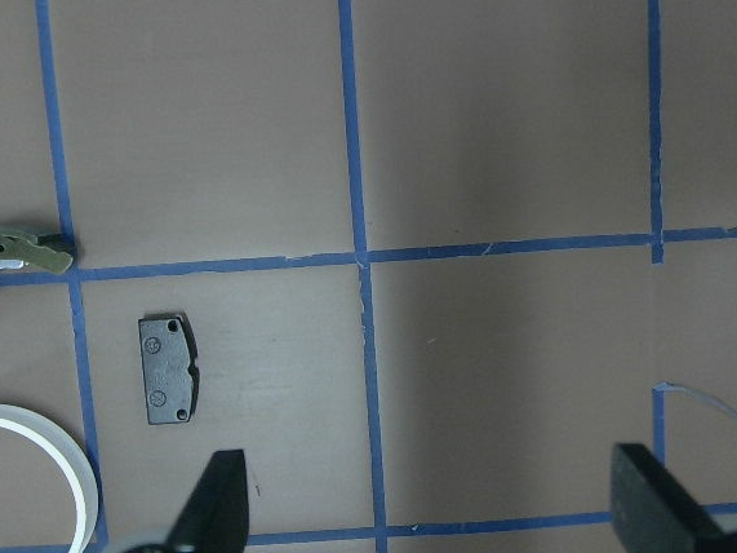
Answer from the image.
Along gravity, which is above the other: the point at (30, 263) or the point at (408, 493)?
The point at (30, 263).

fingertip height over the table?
33.7 cm.

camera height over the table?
49.1 cm.

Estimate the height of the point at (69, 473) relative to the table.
2.1 cm.

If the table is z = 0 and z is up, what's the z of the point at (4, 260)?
1.8 cm.

